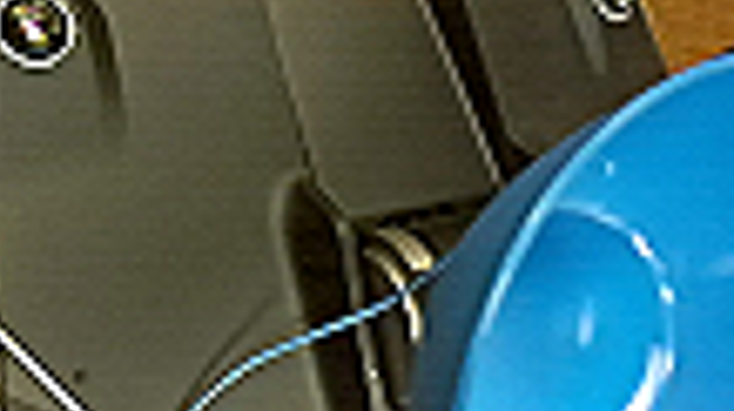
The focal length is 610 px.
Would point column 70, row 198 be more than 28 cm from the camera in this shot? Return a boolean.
True
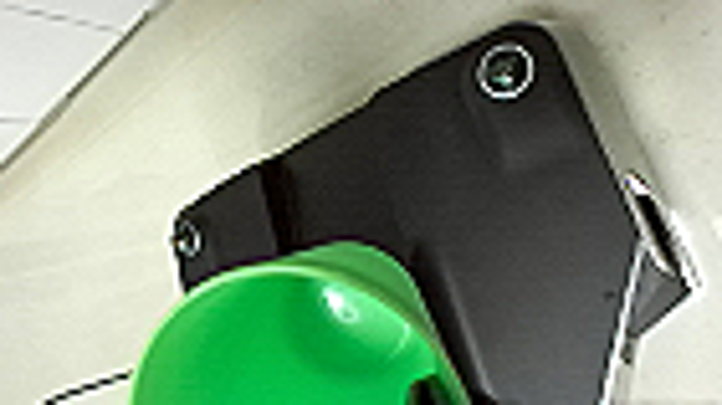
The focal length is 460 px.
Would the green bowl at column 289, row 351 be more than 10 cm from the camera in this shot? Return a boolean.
True
